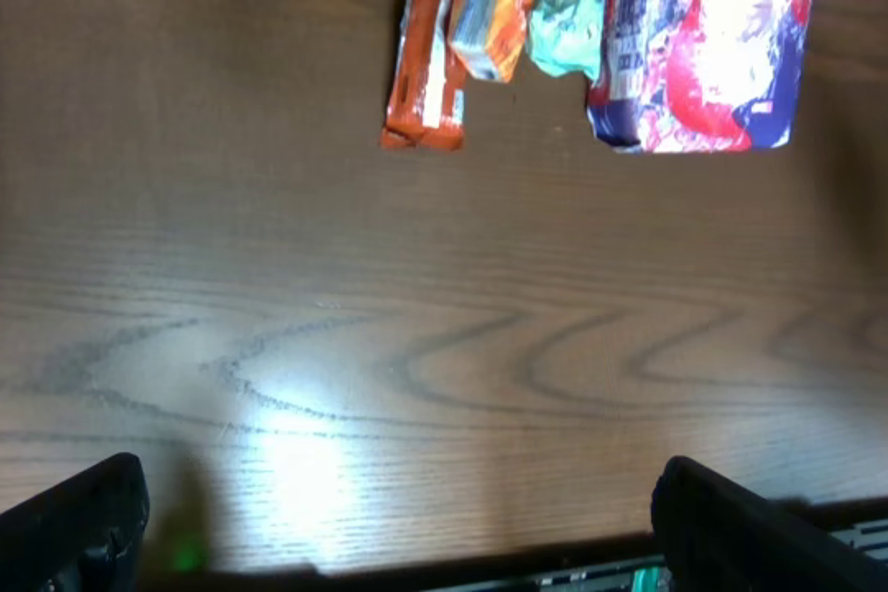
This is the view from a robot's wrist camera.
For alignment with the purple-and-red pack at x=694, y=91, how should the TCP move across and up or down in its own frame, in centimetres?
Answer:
17 centimeters to the right / 4 centimeters up
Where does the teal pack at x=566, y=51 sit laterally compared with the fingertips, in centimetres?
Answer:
10 centimeters to the right
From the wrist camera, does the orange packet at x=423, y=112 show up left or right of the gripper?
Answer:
Right
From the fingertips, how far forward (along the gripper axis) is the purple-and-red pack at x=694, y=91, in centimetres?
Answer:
Approximately 26 centimeters
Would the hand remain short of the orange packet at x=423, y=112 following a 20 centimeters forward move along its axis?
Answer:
Yes
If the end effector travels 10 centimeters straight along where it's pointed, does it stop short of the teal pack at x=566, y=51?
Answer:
Yes
